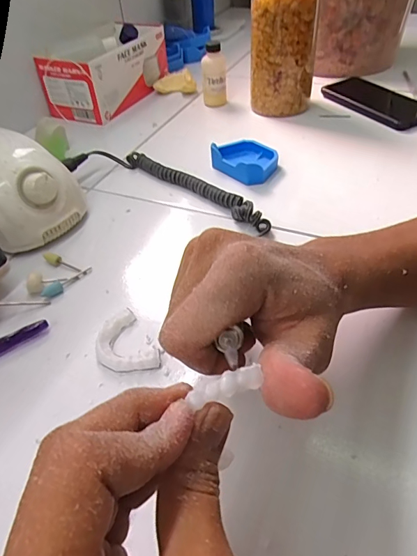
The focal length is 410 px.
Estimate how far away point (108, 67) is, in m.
0.615
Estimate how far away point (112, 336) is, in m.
0.306
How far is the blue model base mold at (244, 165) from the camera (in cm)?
49.2
